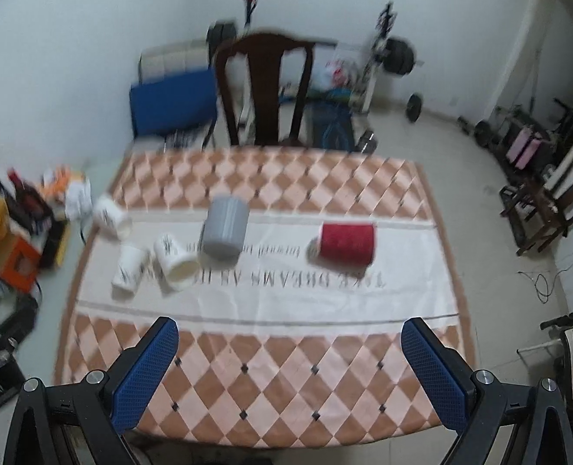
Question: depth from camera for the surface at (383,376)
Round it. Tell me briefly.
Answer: 0.4 m from the camera.

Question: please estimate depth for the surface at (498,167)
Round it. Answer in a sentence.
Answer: Its depth is about 2.0 m.

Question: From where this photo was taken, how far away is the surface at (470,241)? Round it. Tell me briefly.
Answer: Around 1.5 m.

